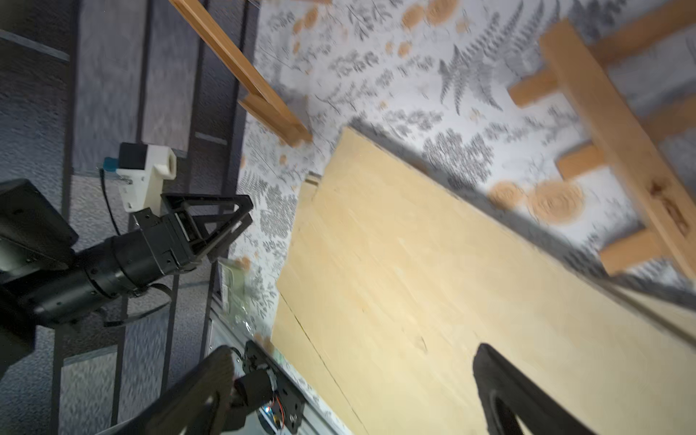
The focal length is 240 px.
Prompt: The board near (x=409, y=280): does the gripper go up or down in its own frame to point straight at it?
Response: down

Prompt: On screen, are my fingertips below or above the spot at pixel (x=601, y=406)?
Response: above

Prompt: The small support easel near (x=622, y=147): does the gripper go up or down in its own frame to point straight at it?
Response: up

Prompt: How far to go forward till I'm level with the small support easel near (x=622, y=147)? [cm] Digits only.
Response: 11.1

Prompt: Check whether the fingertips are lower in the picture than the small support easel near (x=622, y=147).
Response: yes

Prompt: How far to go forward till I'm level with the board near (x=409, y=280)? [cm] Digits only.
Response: 17.4

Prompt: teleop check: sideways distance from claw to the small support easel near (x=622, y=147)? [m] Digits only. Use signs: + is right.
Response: 0.187

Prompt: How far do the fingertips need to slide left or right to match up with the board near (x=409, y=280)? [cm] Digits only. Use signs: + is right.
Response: 6.9

